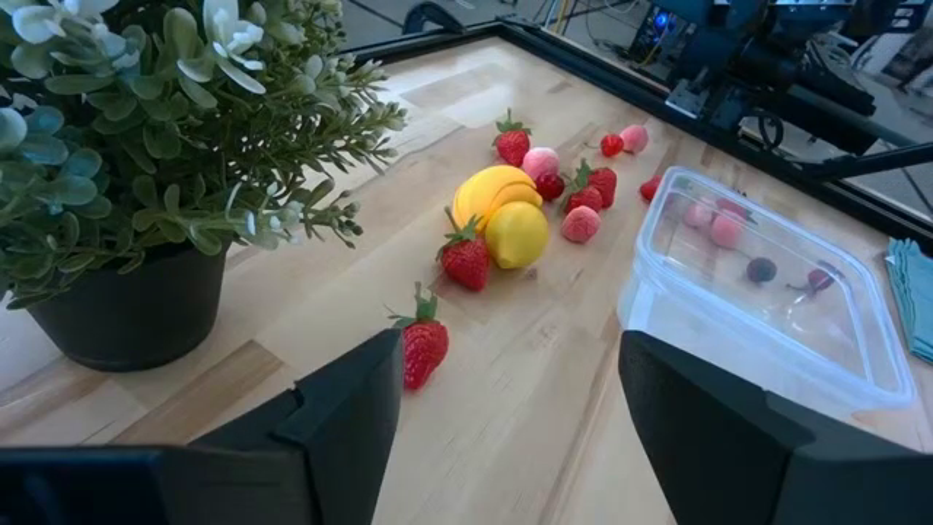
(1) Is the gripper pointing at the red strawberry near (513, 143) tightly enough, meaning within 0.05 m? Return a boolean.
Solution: true
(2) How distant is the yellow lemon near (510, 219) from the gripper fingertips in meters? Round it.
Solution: 0.20 m
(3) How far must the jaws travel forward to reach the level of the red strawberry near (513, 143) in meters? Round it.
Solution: 0.32 m
